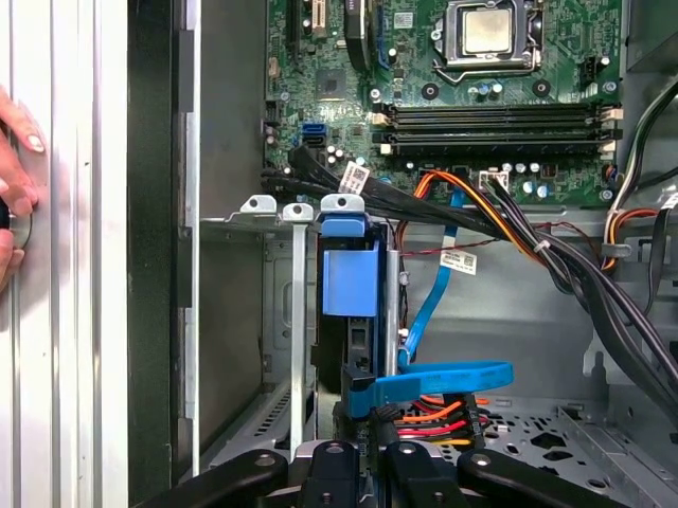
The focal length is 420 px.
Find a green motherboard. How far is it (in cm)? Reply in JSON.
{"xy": [314, 82], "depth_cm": 31.1}
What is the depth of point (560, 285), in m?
0.239
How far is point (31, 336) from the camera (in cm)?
37.2
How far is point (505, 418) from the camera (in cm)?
29.8
